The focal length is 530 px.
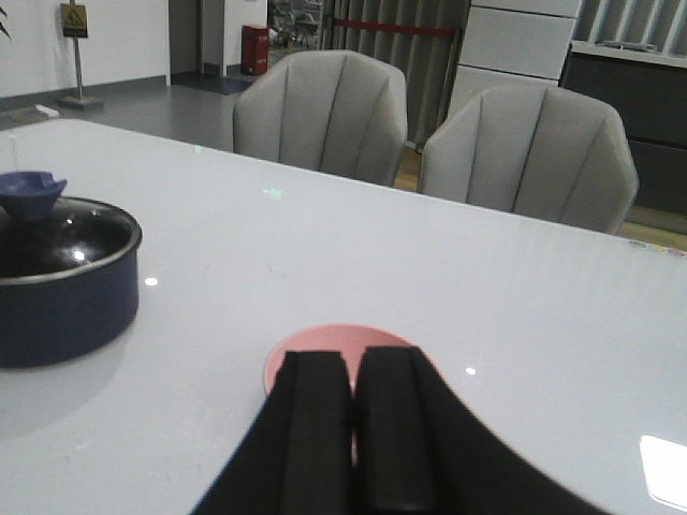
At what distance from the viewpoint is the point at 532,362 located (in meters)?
0.53

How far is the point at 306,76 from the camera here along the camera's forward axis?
1444 millimetres

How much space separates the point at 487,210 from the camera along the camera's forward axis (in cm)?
90.1

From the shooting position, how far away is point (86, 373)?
0.44 metres

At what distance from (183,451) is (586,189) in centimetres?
109.9

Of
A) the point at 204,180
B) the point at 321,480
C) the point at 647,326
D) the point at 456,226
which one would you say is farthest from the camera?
the point at 204,180

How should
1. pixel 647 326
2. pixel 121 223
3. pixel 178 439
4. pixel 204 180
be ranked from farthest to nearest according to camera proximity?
pixel 204 180 > pixel 647 326 > pixel 121 223 > pixel 178 439

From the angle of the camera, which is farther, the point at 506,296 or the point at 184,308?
the point at 506,296

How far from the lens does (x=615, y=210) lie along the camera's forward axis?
3.770 ft

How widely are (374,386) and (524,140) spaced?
4.282 ft

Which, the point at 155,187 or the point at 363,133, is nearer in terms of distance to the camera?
the point at 155,187

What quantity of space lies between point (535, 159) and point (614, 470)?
0.99 metres

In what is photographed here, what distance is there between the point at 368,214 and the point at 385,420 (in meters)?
0.75

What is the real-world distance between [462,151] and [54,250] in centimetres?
103.0

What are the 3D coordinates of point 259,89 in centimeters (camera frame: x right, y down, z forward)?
(-21.6, -41.4, 141.2)

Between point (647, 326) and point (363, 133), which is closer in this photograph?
point (647, 326)

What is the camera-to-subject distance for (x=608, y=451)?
0.43 metres

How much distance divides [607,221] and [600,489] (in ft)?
2.93

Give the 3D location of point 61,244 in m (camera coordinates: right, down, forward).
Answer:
(-0.229, -0.001, 0.437)

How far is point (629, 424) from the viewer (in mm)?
464

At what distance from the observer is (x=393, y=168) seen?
132.1cm

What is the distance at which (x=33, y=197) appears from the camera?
42.6 cm

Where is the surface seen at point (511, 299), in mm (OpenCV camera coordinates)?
(205, 66, 636)
